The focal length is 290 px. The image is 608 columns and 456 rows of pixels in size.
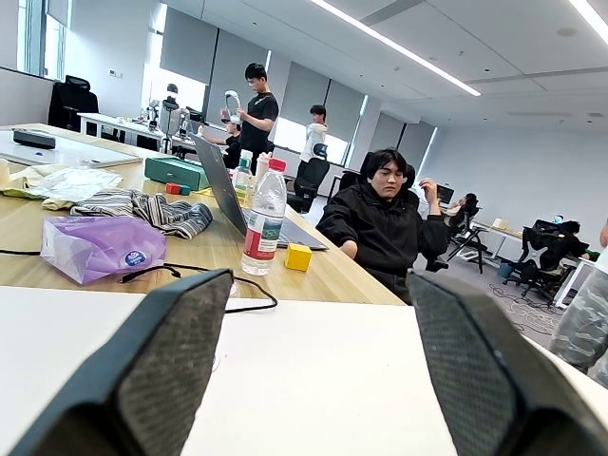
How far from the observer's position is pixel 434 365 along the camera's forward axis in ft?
0.267

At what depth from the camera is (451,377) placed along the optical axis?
7.2 centimetres

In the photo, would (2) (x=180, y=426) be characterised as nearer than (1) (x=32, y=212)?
Yes

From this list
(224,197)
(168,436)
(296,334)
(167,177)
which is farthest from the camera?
(167,177)

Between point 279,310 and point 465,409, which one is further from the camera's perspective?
point 279,310

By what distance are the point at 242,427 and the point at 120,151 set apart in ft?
5.040

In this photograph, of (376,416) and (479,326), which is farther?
(376,416)

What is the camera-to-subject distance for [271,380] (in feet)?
1.020

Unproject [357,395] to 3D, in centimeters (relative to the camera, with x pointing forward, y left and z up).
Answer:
(32.7, -4.9, -16.4)

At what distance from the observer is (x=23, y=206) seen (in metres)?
0.561

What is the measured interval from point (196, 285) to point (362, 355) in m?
0.364

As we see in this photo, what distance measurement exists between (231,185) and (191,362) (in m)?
0.642

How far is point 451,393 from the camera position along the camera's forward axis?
72 millimetres

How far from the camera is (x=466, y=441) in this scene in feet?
0.214

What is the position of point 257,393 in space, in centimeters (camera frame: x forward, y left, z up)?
(28.9, 5.7, -14.3)

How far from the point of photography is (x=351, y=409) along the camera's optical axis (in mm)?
305

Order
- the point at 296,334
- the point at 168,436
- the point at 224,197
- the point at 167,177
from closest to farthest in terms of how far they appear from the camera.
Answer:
the point at 168,436
the point at 296,334
the point at 224,197
the point at 167,177

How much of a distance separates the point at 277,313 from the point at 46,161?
0.919m

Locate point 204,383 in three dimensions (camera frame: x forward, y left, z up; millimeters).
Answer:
(79, 30, -36)

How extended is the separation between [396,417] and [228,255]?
0.457 meters

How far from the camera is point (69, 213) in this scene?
0.588 m

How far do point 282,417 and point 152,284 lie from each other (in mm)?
292

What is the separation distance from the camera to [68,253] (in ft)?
1.265
